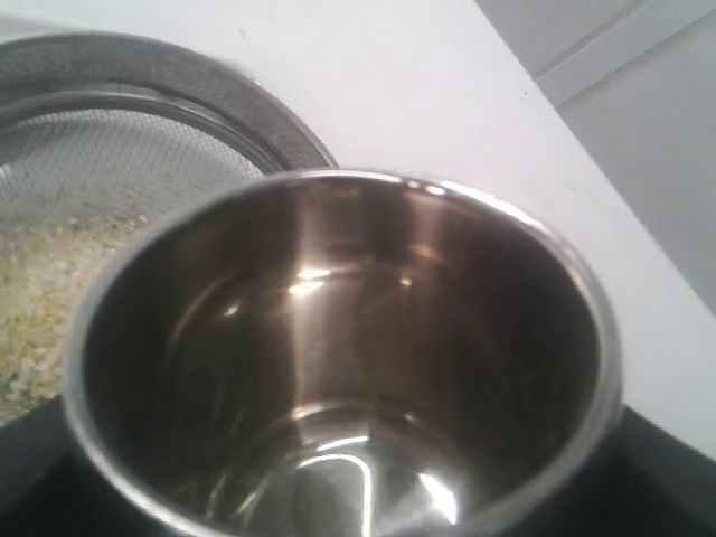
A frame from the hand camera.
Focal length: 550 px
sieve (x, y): (147, 101)
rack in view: no
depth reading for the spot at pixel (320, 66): 14.0 inches
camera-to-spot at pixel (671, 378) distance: 16.0 inches
